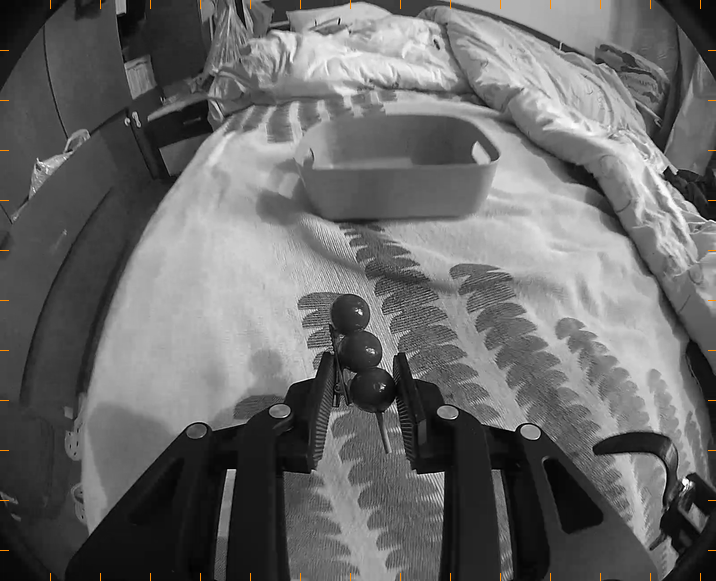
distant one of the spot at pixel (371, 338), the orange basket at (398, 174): The orange basket at (398, 174)
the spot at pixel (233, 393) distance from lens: 6.4 inches
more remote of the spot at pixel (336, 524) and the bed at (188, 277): The bed at (188, 277)
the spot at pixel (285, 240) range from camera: 9.8 inches
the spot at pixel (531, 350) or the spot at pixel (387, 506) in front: The spot at pixel (387, 506)
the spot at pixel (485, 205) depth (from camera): 10.5 inches
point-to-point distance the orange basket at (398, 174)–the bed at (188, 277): 8.1 inches
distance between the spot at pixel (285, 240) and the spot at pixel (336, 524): 9.1 inches
